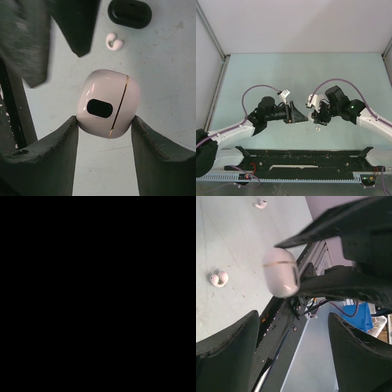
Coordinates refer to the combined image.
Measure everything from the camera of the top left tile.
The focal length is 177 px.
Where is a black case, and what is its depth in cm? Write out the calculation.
Pixel: (130, 11)
Edge pixels: (108, 14), (151, 14)
Span in the image = 151 - 108 = 43 px
Actual span ≈ 6.4 cm
Distance = focal length * actual span / span in the image = 177 * 6.4 / 43 = 26.3 cm
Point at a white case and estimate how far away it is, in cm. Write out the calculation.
Pixel: (108, 104)
Edge pixels: (98, 136), (118, 72)
Span in the image = sqrt((118 - 98)^2 + (136 - 72)^2) = 67 px
Actual span ≈ 5.0 cm
Distance = focal length * actual span / span in the image = 177 * 5.0 / 67 = 13.2 cm
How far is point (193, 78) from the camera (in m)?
0.287
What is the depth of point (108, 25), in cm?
27.6
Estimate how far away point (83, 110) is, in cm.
12.8
